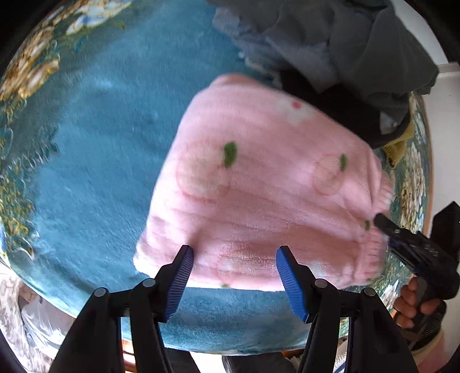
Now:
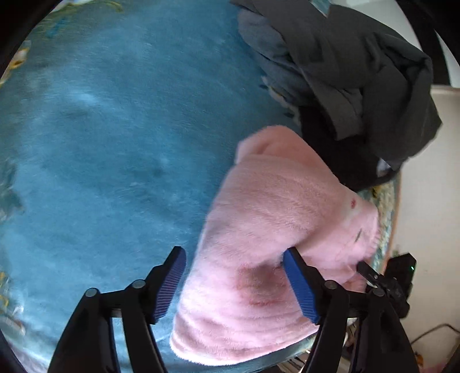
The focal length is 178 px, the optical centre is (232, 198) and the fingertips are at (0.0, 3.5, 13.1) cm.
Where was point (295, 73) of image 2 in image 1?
[263, 44]
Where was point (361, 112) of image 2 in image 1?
[329, 60]
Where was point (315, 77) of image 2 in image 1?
[279, 42]
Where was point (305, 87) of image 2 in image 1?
[276, 53]
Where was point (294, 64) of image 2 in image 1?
[258, 36]
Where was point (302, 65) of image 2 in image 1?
[263, 35]
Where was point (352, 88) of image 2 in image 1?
[318, 42]
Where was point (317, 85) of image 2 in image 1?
[285, 48]
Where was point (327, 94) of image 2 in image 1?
[294, 53]
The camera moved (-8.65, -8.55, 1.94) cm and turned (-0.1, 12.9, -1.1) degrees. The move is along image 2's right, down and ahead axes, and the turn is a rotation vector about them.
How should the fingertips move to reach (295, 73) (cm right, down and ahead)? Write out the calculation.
In image 1: (263, 44)
Lens distortion: too large to triangulate
Estimated depth ≈ 17.9 cm
Right of the camera ≈ 8.2 cm
Down from the camera ≈ -16.3 cm
Offset = (right, down, depth) - fingertips = (8.2, -16.3, 17.9) - (0.0, 3.5, 13.1) = (8.2, -19.8, 4.8) cm
Would closing now pinch that exact spot? no
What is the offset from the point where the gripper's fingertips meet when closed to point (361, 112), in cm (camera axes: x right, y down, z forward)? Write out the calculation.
In image 1: (329, 60)
Lens distortion: too large to triangulate
Estimated depth ≈ 18.4 cm
Right of the camera ≈ 18.6 cm
Down from the camera ≈ -12.5 cm
Offset = (right, down, depth) - fingertips = (18.6, -12.5, 18.4) - (0.0, 3.5, 13.1) = (18.6, -16.0, 5.3) cm
Would closing now pinch that exact spot? no
